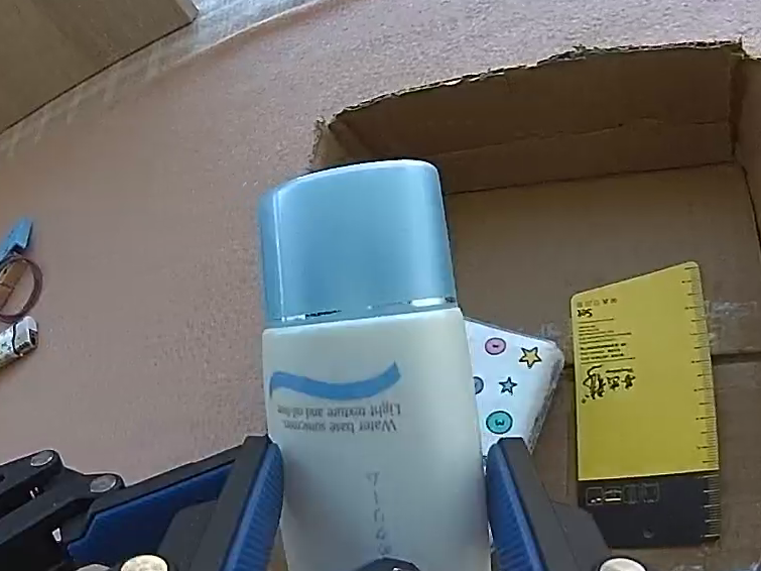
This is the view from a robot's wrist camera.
Operator: If the photo is flipped horizontally, on which side of the yellow-and-black flat card package would the patterned lighter appear: right or left?
Robot: Right
Operator: Reading the objects left to right like words in a sentence, does the pale blue cap @ (357, 244) come after or before the yellow-and-black flat card package?
Robot: Before
Operator: With one ping from a sonar on the camera, would it pick up the echo off the pale blue cap @ (357, 244) before the one off the yellow-and-black flat card package?
Robot: Yes
Operator: Which is horizontally closer to the image's right edge, the patterned lighter or the pale blue cap @ (357, 244)?
Robot: The pale blue cap
Operator: Zoomed in at the bottom of this image and scrolling up, which of the patterned lighter or the pale blue cap @ (357, 244) comes into view first?
Robot: The patterned lighter
